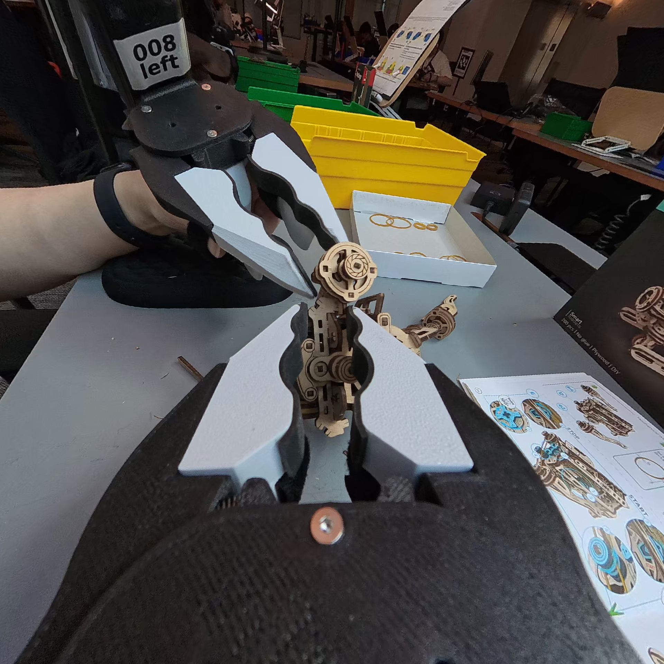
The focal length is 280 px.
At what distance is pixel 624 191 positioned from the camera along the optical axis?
1.321m

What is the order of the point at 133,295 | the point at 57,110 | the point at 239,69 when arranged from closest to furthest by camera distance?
the point at 133,295, the point at 57,110, the point at 239,69

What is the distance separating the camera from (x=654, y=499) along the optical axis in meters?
0.181

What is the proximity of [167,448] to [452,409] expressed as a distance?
75 mm

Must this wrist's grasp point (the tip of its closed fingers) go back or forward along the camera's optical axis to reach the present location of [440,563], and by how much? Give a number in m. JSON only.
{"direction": "back", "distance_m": 0.108}

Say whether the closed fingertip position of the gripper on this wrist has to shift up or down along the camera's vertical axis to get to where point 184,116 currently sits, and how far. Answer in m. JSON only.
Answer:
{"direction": "up", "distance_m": 0.116}

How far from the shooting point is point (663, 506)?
17.9 cm

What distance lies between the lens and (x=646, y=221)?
247 millimetres

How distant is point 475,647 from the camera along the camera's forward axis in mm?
38

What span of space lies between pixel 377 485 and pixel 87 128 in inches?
47.35

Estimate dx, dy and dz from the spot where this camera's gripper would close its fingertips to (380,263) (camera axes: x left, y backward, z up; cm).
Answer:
(-5.9, -18.0, 6.9)

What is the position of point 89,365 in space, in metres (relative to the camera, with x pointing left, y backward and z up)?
(0.183, -0.211, -0.025)

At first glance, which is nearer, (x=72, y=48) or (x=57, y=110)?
(x=72, y=48)

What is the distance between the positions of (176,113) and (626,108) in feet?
7.486

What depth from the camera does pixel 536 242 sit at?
19.32 inches

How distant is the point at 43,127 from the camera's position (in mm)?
734

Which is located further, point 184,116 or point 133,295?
point 133,295

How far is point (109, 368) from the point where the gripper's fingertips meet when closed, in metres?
0.181

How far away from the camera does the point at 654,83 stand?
129.3 centimetres

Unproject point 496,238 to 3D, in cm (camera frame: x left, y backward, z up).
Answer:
(-28.2, -47.9, 16.2)

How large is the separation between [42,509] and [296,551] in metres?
0.189

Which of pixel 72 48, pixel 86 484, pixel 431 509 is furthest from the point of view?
pixel 72 48

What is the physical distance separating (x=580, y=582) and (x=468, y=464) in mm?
23

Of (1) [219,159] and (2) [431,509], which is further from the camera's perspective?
(1) [219,159]

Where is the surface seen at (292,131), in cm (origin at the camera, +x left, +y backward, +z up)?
(2.5, -18.0, 12.9)

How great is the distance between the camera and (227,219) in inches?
5.98

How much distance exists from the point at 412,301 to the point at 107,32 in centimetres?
29.5
